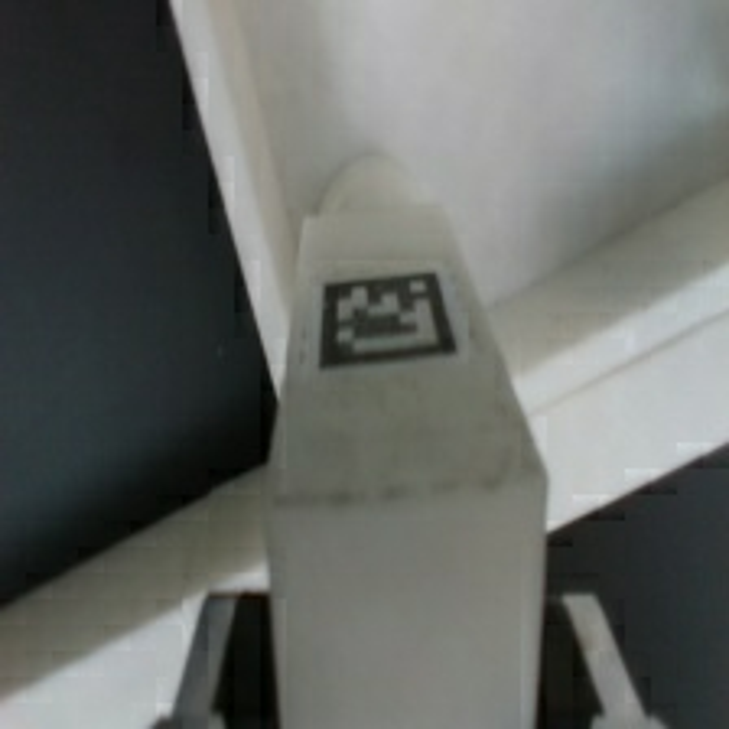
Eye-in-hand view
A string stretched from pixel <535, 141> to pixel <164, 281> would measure 10.5 cm.
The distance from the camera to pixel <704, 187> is 14.1 cm.
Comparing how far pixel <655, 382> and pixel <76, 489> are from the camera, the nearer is pixel <655, 382>.
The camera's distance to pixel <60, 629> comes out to 15.2 cm.
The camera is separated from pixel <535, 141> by 13.8 cm.
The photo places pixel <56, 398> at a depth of 15.4 cm.
